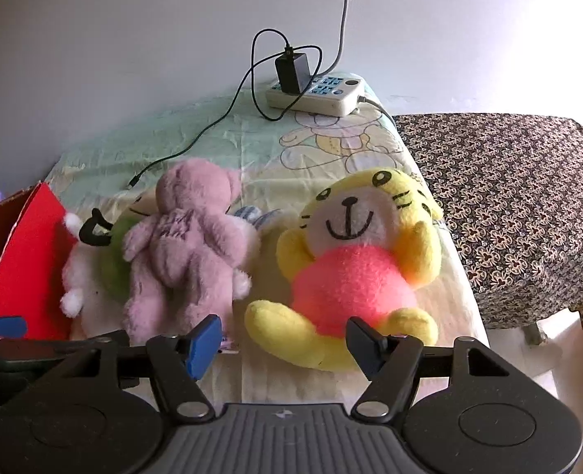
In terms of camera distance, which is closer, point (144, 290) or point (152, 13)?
point (144, 290)

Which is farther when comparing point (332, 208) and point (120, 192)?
point (120, 192)

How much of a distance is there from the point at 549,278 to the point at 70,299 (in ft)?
2.154

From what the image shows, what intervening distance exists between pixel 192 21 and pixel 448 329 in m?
0.633

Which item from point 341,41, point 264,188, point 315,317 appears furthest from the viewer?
point 341,41

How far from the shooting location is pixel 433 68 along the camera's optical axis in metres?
0.574

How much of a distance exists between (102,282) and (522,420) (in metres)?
0.292

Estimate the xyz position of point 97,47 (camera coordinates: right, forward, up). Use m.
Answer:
(-0.371, 0.417, 0.371)

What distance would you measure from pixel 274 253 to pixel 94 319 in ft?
0.593

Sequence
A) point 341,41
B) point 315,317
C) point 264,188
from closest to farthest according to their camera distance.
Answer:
point 315,317
point 264,188
point 341,41

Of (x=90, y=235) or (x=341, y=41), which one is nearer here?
(x=90, y=235)

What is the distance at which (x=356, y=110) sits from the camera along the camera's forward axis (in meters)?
0.437

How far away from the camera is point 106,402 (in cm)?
4.9

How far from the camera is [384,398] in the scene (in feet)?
0.194

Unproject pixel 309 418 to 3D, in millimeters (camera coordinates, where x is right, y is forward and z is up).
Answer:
(4, 52, -35)

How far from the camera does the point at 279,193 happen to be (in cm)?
34.2

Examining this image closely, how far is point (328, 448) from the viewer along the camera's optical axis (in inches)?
1.70

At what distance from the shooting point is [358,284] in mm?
186

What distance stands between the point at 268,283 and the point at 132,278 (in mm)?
118

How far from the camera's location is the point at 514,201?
1.484 feet

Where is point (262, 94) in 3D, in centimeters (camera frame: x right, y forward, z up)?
(-5.4, 53.1, 26.9)

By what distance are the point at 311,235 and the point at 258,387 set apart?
123 millimetres

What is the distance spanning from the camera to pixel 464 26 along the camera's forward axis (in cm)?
48.7
